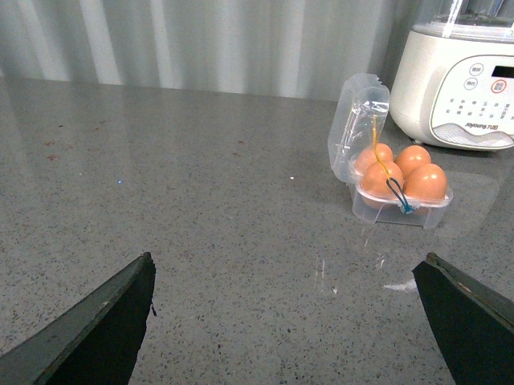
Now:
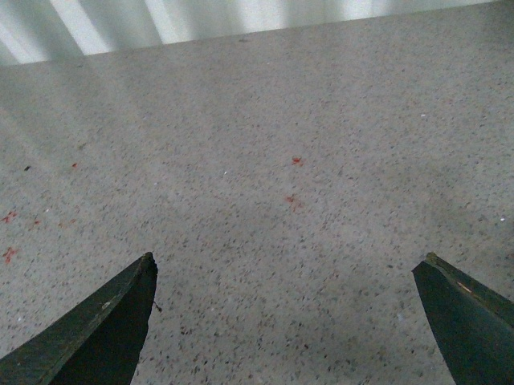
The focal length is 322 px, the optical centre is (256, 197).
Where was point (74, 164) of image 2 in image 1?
[96, 128]
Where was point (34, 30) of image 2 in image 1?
[70, 59]
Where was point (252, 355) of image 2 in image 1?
[205, 197]
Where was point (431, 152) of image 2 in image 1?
[311, 148]
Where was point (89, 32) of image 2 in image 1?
[110, 68]
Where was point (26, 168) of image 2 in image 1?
[60, 126]
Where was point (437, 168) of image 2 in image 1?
[312, 153]
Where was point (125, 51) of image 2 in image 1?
[132, 86]
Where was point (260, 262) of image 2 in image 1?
[214, 172]
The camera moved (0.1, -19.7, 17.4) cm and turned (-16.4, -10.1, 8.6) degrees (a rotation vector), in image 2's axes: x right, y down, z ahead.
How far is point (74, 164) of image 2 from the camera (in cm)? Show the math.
In image 1: (96, 128)
Lens distortion: small
With the camera's turn undone = (96, 128) rotated by (16.4, 10.1, -8.6) degrees = (135, 54)
Parallax in y = 54 - 164 = -110 px
Pixels from centre = 54 - 197 = -143 px
Depth = (focal length * move down - pixels from centre * move ahead) / parallax = (322 * (-19.7) - (-143) * 17.4) / (-110) = (-6343.4 - (-2488.2)) / (-110) = -3855.2 / (-110) = 35.0 cm
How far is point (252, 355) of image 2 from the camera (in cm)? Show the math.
In image 1: (205, 197)
Lens distortion: small
With the camera's turn undone = (205, 197) rotated by (16.4, 10.1, -8.6) degrees = (255, 107)
Parallax in y = 107 - 355 = -248 px
Pixels from centre = 107 - 197 = -90 px
Depth = (focal length * move down - pixels from centre * move ahead) / parallax = (322 * (-19.7) - (-90) * 17.4) / (-248) = (-6343.4 - (-1566)) / (-248) = -4777.4 / (-248) = 19.3 cm
